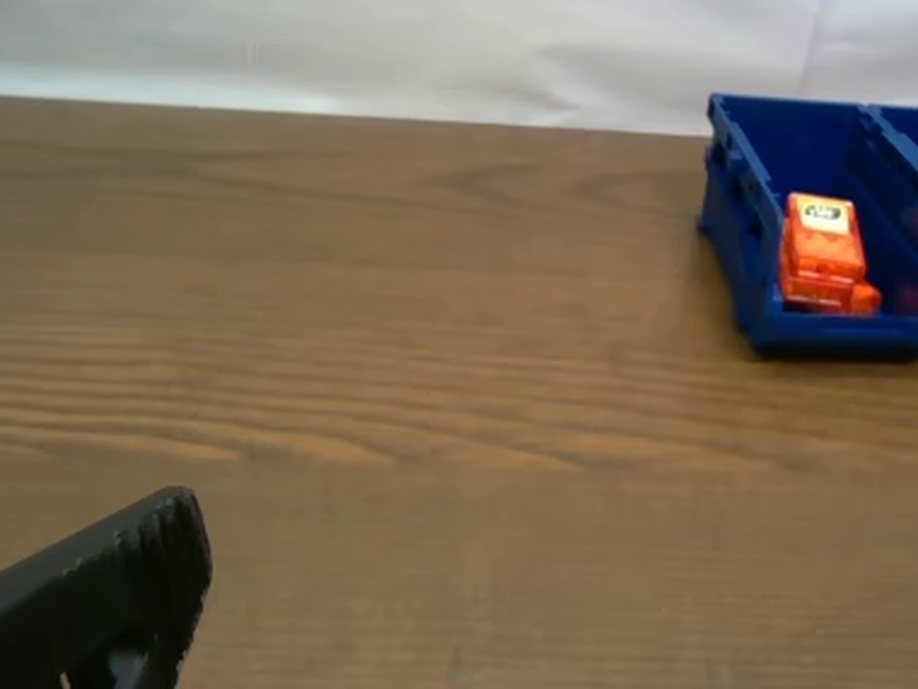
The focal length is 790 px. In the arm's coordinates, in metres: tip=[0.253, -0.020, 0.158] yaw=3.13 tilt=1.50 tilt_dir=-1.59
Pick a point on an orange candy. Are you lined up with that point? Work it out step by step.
Orange candy: at (824, 250)
Going straight down, the gripper lands: below the picture
Offset right in the picture ≈ 0.126 m
Offset up in the picture ≈ 0.293 m
Picture right, in the arm's axes = (cos(yaw), sin(yaw)) = (cos(3.13), sin(3.13)) = (-1.000, 0.012)
Picture up, in the arm's axes = (-sin(yaw), cos(yaw)) = (-0.012, -1.000)
Move = offset right × picture right + offset up × picture up = 0.126 × (-1.000, 0.012) + 0.293 × (-0.012, -1.000) = (-0.130, -0.291) m
Target = tip + move = (0.253, -0.020) + (-0.130, -0.291) = (0.123, -0.311) m
Length of the move = √((-0.130)² + (-0.291)²) = 0.319 m
Lined up (within 0.02 m)? 0.319 ≥ 0.02, so no
